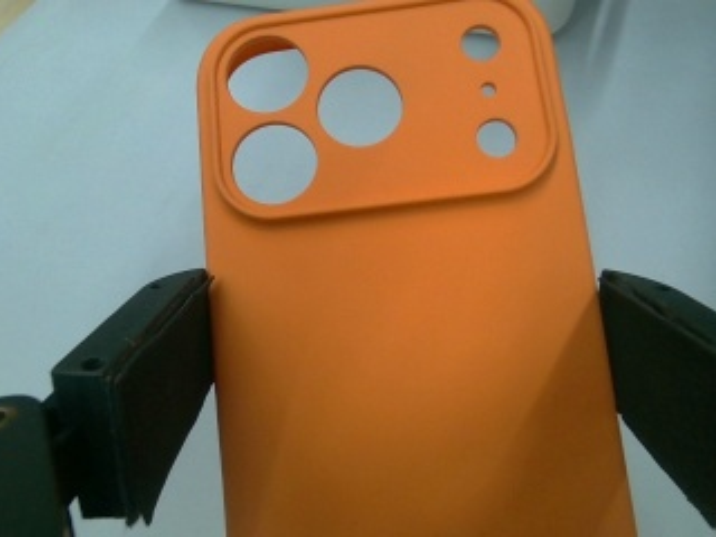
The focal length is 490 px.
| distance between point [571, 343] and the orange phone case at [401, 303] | 30 millimeters |
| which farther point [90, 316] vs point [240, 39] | point [90, 316] |
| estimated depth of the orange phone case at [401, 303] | 85 millimeters |
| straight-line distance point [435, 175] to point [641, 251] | 154 millimeters |
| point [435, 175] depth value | 86 millimeters |
